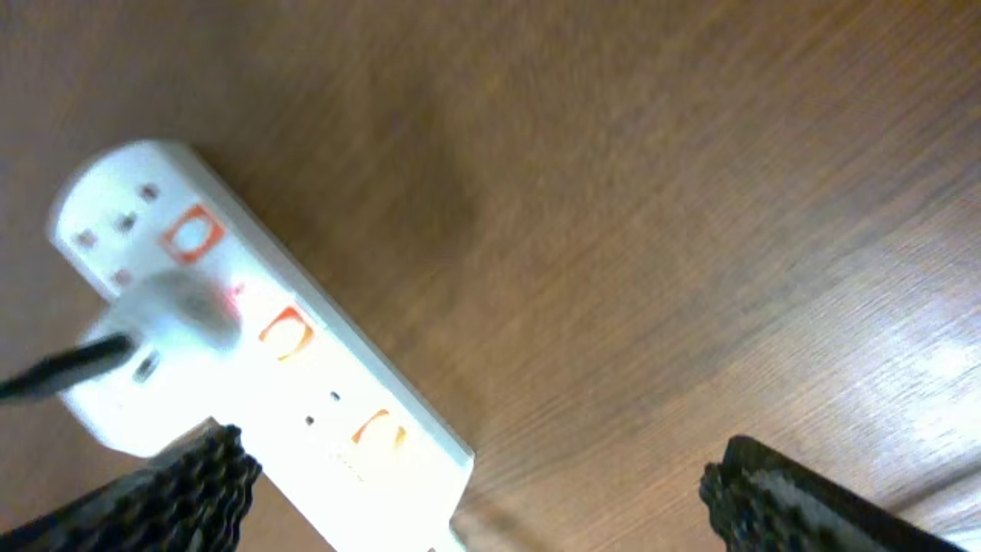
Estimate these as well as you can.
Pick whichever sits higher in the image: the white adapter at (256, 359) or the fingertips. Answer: the white adapter at (256, 359)
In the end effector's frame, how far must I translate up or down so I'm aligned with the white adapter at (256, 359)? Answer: down by 0.042 m
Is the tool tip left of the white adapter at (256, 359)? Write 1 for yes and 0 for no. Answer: 0
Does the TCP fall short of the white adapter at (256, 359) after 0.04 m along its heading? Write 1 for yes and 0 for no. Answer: 1
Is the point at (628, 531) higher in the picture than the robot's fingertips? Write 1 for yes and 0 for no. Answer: 0
